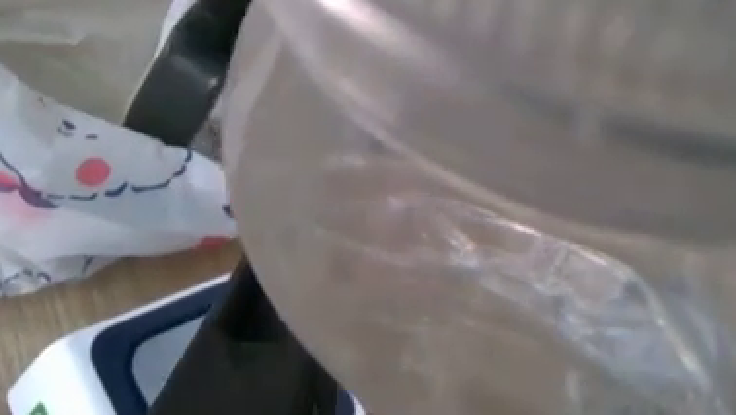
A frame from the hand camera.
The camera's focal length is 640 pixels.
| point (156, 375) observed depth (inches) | 10.5 |
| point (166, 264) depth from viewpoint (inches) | 14.2 |
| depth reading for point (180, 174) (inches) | 12.7 |
